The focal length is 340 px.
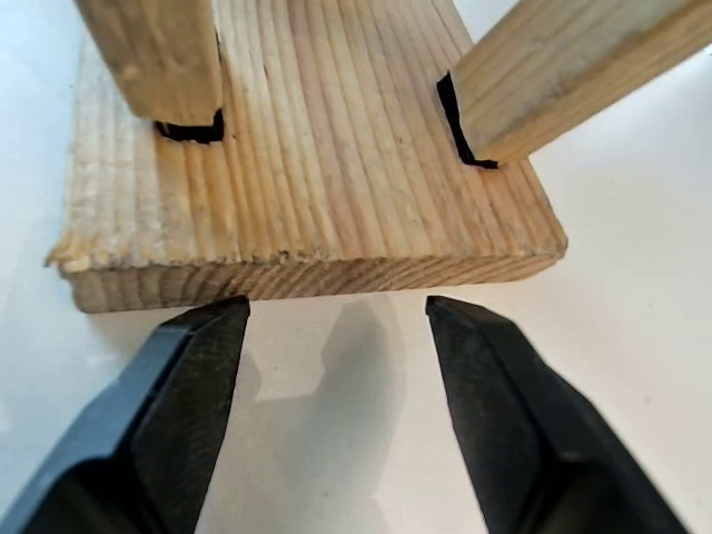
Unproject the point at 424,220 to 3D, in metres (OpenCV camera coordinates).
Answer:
(0.024, -0.020, 0.106)

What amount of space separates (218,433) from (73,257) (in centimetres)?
5.0

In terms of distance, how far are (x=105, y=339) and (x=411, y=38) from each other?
0.518 feet

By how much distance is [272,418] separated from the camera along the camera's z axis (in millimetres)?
100

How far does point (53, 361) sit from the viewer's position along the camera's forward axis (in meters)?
0.087

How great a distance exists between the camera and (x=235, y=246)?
8.1 centimetres

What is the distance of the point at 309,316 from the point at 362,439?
0.042 meters

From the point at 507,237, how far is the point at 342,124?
6.7cm

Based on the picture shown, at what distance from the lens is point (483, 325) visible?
0.235 feet

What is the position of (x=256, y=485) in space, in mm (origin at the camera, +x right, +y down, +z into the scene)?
(-25, 55, 93)

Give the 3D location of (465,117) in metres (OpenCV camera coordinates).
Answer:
(0.043, -0.061, 0.122)

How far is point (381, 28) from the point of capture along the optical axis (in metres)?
0.137

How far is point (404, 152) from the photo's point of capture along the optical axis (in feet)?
0.366

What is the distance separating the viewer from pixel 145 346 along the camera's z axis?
2.53 inches

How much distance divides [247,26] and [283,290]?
93mm

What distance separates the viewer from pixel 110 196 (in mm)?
80

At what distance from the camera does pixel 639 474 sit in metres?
0.052

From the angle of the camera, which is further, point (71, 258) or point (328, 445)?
point (328, 445)

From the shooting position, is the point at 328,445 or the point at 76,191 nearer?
the point at 76,191

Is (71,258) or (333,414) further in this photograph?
(333,414)

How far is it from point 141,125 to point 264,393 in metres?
0.080
